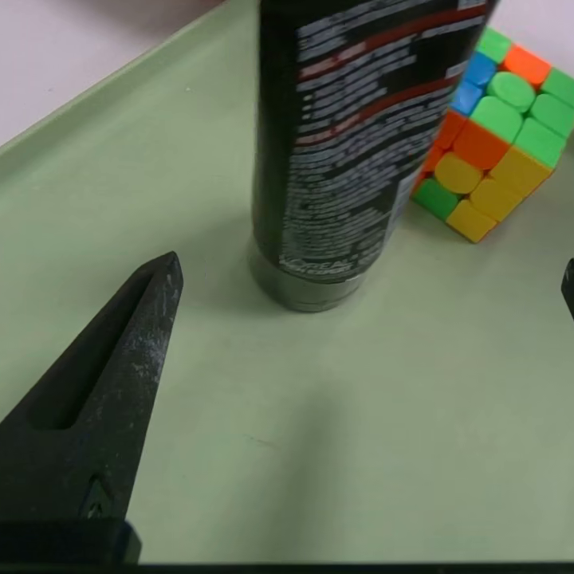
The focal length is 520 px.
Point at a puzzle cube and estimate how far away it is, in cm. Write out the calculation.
Pixel: (518, 100)
Edges: (458, 231), (538, 57)
Apparent size = sqrt((538 - 458)^2 + (231 - 57)^2) = 192 px
Real size ≈ 7.8 cm
Distance from the camera = focal length * real size / apparent size = 520 * 7.8 / 192 = 21.1 cm
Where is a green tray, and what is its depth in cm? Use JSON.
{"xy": [383, 429], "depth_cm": 18.9}
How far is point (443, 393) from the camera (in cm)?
20.0
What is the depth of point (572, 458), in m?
0.201
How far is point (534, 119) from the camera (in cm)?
19.7
